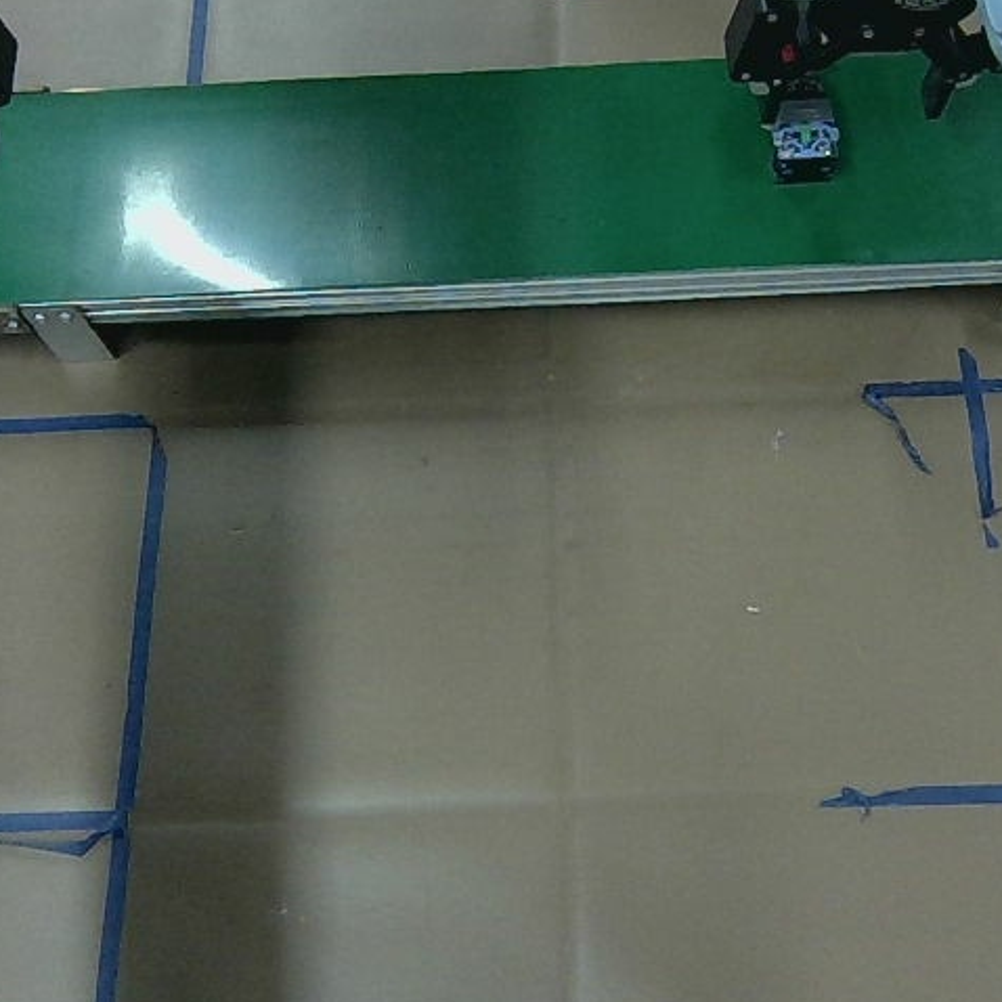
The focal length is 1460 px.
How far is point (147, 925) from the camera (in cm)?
77.2
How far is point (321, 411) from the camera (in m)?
0.89
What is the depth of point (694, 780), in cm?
78.7
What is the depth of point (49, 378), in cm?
91.1
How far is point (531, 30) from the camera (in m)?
1.00
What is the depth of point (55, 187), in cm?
88.8
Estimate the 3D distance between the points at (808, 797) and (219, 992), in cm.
32.4
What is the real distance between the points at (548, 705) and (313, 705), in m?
0.13
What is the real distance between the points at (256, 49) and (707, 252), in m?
0.37
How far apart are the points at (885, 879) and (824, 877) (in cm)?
3.2
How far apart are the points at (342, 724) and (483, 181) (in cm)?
32.6
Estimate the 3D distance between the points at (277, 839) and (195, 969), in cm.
7.6
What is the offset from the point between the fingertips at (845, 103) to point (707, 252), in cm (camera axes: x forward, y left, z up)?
2.6, 7.4, -8.0
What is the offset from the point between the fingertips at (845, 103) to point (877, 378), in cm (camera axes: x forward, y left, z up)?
6.6, -3.3, -15.0
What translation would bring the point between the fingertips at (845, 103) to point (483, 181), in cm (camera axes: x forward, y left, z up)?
5.9, 20.3, -3.3
